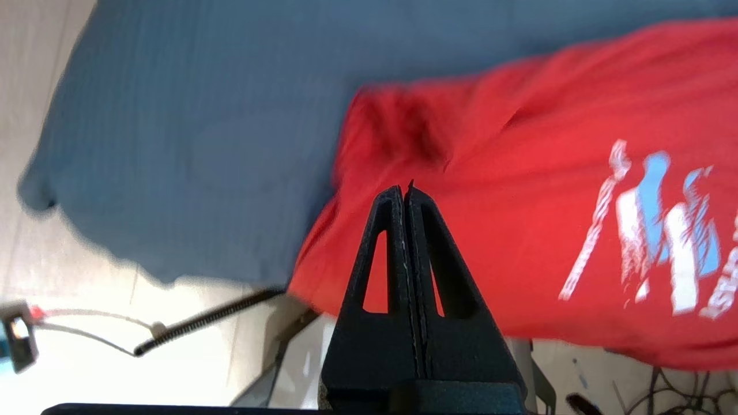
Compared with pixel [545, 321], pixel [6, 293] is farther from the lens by 35.8 centimetres.
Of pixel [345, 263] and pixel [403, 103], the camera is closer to pixel [403, 103].
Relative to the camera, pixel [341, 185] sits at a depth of 21.6 centimetres.
